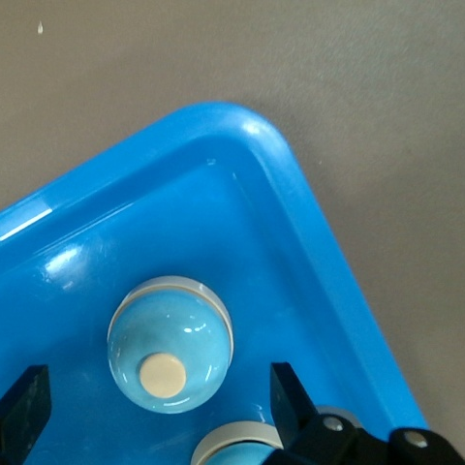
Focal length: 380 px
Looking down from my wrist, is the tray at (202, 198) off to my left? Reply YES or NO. NO
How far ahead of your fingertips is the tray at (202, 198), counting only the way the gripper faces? 3.2cm ahead.
